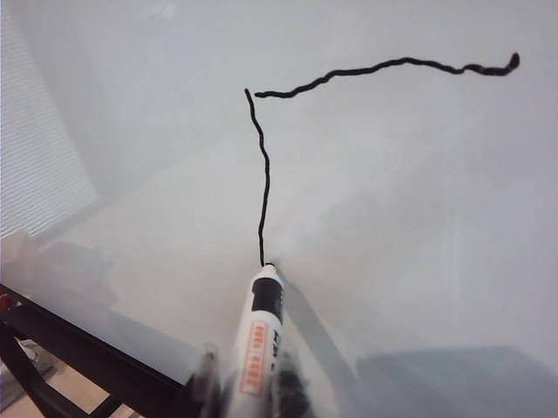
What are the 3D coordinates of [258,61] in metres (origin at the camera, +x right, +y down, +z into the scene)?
(-0.009, -0.052, 0.140)

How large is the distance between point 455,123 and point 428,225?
0.122ft

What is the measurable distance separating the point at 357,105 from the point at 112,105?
13.7cm

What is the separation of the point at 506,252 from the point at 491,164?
0.030m

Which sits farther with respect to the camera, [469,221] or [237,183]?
[237,183]

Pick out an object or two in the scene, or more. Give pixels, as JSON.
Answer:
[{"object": "pen", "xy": [260, 327]}]

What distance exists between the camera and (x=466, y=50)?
0.336 ft

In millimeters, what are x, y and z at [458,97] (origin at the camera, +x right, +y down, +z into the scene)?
(48, -30, 109)

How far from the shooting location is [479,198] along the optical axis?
120 mm

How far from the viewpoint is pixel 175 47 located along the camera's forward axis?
15.9 centimetres

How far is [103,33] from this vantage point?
0.591 feet

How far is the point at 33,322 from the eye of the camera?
1.611ft

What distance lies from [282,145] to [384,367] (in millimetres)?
114

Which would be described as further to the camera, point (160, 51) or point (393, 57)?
point (160, 51)

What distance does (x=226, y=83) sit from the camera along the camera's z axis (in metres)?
0.154

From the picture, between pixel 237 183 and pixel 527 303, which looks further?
pixel 237 183

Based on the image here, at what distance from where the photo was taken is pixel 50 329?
47.1 centimetres

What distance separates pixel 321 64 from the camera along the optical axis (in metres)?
0.127
